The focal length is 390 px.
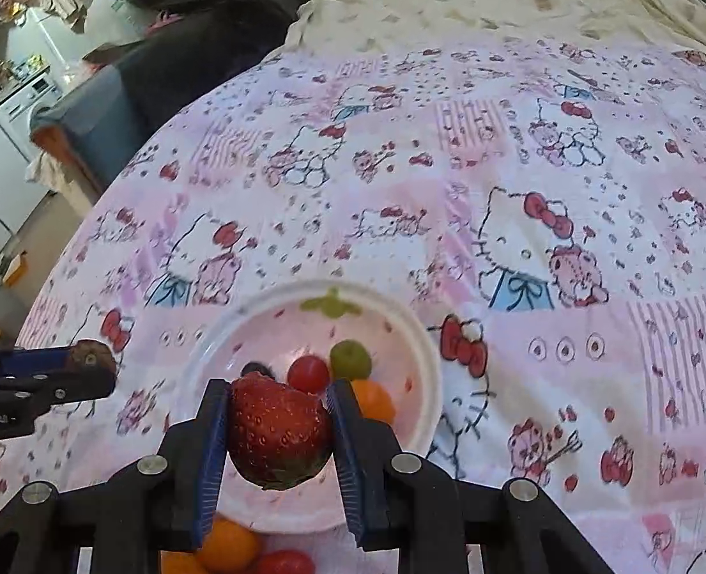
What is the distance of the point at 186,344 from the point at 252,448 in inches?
10.21

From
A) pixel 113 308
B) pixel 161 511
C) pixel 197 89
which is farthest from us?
pixel 197 89

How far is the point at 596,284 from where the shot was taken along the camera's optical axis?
26.4 centimetres

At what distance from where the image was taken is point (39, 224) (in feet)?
6.158

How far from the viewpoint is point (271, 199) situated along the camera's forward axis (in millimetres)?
431

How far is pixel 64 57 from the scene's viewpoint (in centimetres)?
194.4

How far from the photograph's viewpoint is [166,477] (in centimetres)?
6.6

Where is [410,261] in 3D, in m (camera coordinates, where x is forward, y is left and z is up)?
(0.330, -0.049, 0.021)

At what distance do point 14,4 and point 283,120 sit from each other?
287.7 cm

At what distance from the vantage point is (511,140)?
15.55 inches

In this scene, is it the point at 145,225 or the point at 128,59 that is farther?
the point at 128,59

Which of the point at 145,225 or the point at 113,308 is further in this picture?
the point at 145,225

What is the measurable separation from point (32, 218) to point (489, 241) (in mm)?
2788

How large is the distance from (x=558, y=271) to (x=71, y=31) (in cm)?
336.5

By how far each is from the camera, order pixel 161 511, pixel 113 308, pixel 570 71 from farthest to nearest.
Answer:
1. pixel 570 71
2. pixel 113 308
3. pixel 161 511

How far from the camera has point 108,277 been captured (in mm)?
377

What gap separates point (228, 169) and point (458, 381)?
0.387m

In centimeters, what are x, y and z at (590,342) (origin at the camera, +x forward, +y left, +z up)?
(24.1, -17.1, -3.8)

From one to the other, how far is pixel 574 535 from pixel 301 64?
2.700ft

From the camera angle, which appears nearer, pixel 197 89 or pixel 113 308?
pixel 113 308

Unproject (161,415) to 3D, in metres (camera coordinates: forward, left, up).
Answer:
(0.282, 0.152, -0.106)

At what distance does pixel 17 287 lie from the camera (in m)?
1.465

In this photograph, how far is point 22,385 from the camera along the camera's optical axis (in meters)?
0.129
